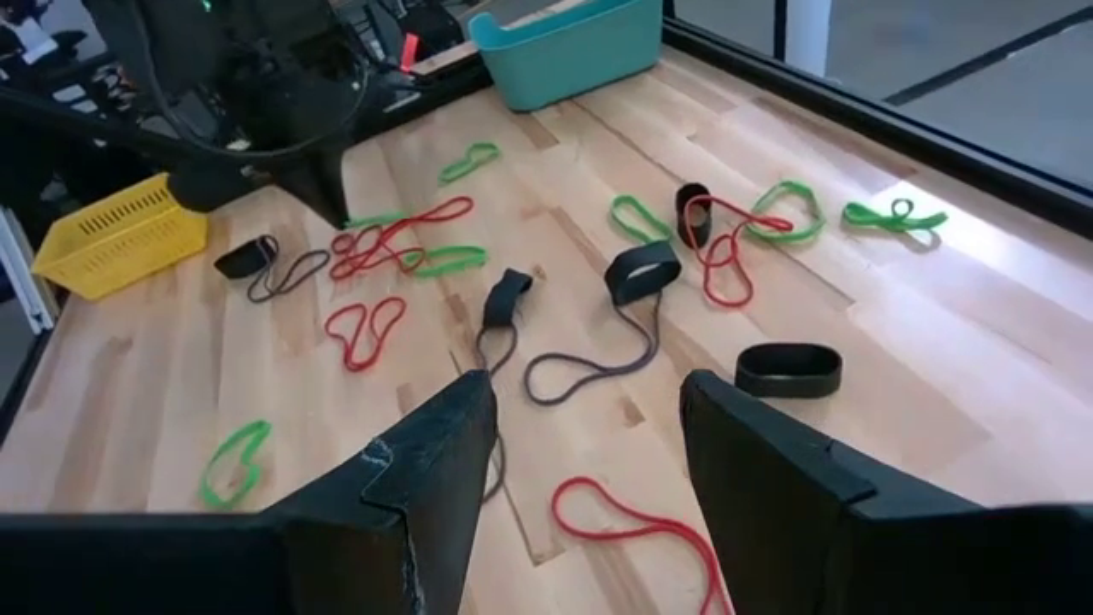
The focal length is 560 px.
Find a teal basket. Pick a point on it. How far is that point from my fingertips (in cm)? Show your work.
Where the fingertips would meet: at (596, 399), depth: about 10.9 cm
Teal basket: at (552, 58), depth: about 55.9 cm
Ahead = object depth - fingertip depth = 55.9 - 10.9 = 45.0 cm
Right of the fingertips: about -0.1 cm
Down from the fingertips: about -26.7 cm
Total distance = sqrt(ahead^2 + right^2 + down^2) = sqrt(45.0^2 + (-0.1)^2 + (-26.7)^2) = 52.3 cm
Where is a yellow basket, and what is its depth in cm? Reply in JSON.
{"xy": [130, 233], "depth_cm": 54.0}
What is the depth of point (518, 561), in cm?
27.5
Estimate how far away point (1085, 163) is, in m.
1.38
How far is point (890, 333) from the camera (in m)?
0.31
